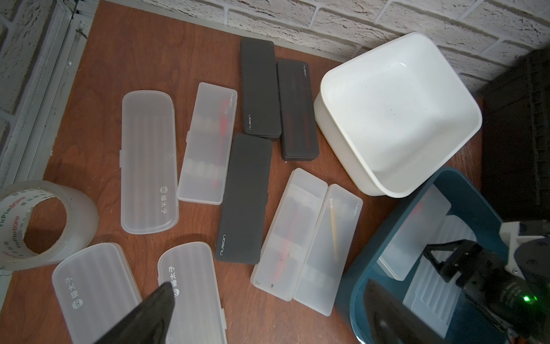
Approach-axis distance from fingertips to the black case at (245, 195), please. about 20.5 centimeters
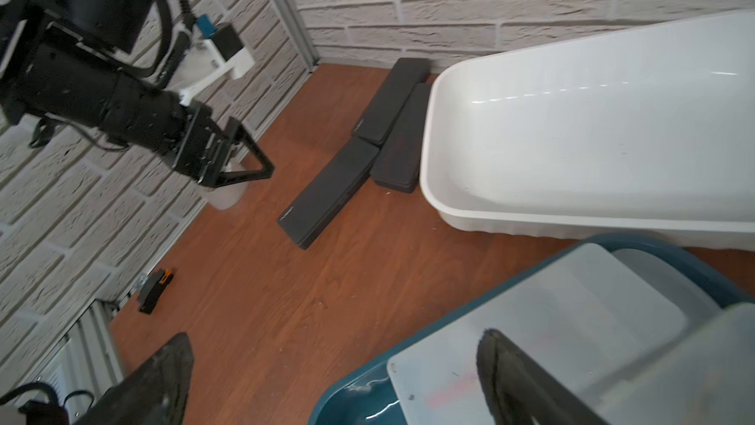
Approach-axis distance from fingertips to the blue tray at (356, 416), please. about 10.5 centimeters
